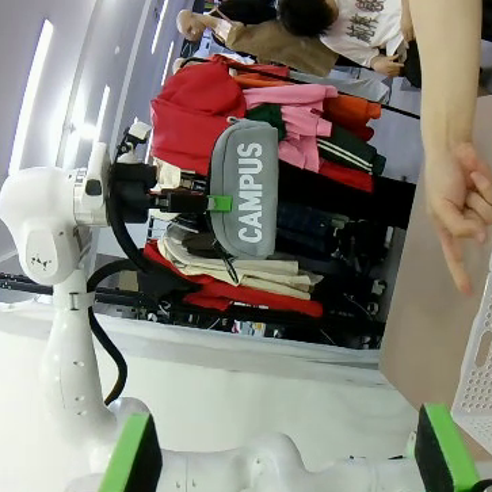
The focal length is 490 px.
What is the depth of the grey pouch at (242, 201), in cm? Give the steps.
Physical size ≈ 20.5 cm
Opposite edges: (241, 258), (245, 120)
Size in pixels = √((245 - 241)² + (258 - 120)²) = 138 px
Depth = focal length · physical size / size in pixels = 490 · 20.5 / 138 = 72.8 cm
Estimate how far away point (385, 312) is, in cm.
307.1
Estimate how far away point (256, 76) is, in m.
1.917
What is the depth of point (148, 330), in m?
2.214
